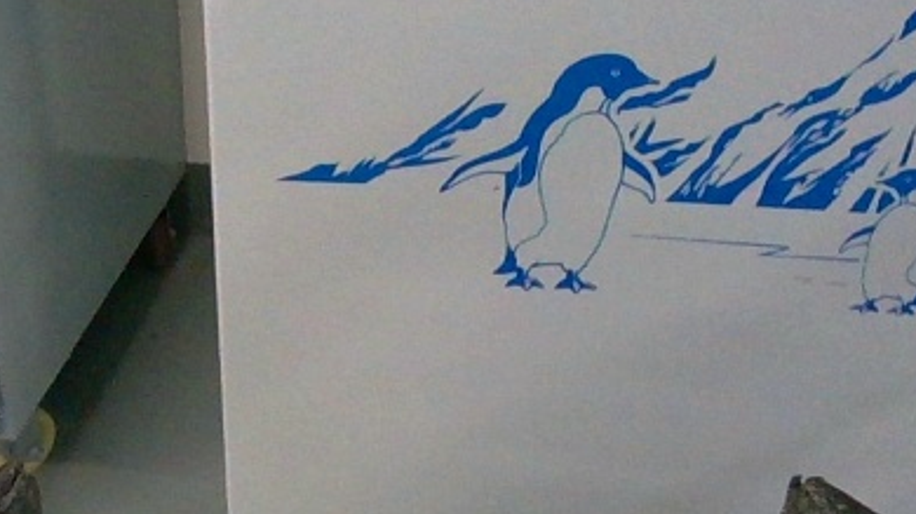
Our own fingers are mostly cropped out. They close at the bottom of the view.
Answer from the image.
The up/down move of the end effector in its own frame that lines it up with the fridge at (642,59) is 43 millimetres down.
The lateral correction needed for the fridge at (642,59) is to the right.
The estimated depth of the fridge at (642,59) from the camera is 414 millimetres.
